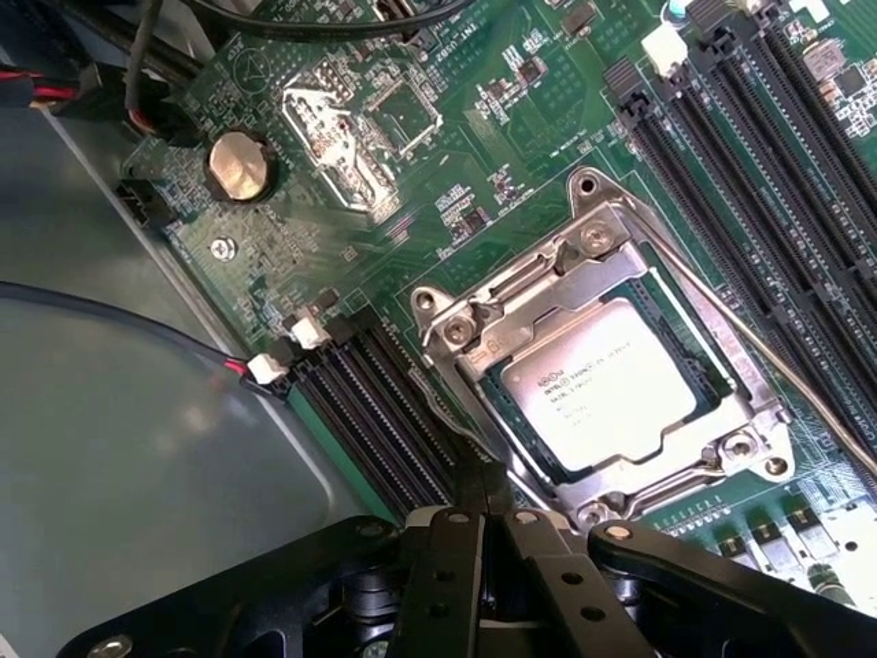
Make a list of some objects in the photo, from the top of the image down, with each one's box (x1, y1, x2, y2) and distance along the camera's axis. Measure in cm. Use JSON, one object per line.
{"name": "black cable", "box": [182, 0, 475, 42], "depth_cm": 12.6}
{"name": "green motherboard", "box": [125, 0, 877, 555], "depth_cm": 15.7}
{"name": "black cable", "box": [38, 0, 201, 86], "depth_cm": 17.3}
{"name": "black cable", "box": [125, 0, 163, 114], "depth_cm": 13.8}
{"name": "black memory slot", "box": [752, 25, 877, 245], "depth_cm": 12.8}
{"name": "black memory slot", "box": [671, 69, 877, 414], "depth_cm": 13.4}
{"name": "silver CPU processor", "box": [411, 169, 795, 529], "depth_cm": 15.1}
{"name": "silver screw", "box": [582, 221, 614, 255], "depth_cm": 14.3}
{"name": "silver screw", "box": [210, 237, 237, 262], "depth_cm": 17.8}
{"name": "black cable", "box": [0, 281, 245, 367], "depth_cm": 17.1}
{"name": "silver screw", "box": [444, 318, 474, 345], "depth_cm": 16.0}
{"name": "silver screw", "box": [724, 433, 758, 461], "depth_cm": 14.8}
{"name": "silver screw", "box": [765, 458, 788, 476], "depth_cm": 15.3}

